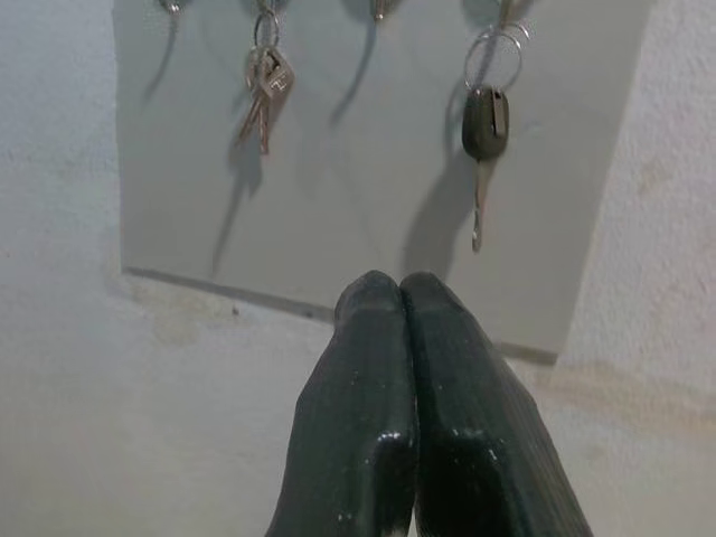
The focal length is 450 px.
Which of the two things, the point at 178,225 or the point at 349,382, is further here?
the point at 178,225

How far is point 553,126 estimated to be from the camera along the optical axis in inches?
8.52

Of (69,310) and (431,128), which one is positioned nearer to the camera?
(431,128)

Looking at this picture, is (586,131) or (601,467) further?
(601,467)

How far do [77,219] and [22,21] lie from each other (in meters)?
0.131

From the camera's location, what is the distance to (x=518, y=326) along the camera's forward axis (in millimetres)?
248

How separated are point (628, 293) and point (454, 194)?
10.1cm

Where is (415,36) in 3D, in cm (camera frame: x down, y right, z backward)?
(-11.2, 2.9, -22.4)

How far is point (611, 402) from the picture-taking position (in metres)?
0.245

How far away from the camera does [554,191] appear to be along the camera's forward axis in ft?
0.735

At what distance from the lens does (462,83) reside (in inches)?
8.77

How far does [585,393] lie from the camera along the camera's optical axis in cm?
24.8

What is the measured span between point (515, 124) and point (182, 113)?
19.2cm

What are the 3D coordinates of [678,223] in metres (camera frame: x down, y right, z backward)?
(-0.019, 0.152, -0.214)

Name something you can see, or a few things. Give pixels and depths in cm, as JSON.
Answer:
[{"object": "black car key", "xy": [484, 125], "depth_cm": 20.8}]

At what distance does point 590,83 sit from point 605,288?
10.0 centimetres

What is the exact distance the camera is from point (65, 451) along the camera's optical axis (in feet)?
1.309

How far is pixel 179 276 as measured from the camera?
310 millimetres
